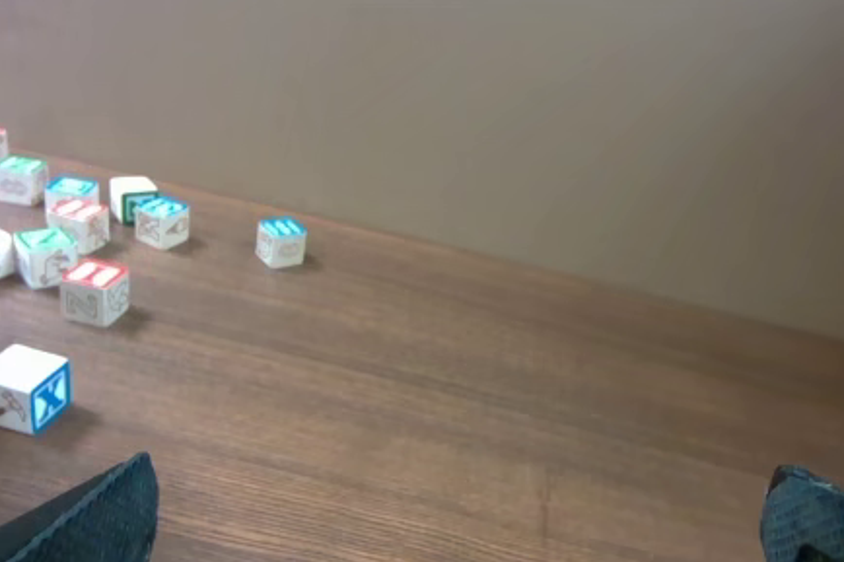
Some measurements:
1. Fingertips to the pale cube at column 20, row 384: how far (cm)? Just the number.
29.9
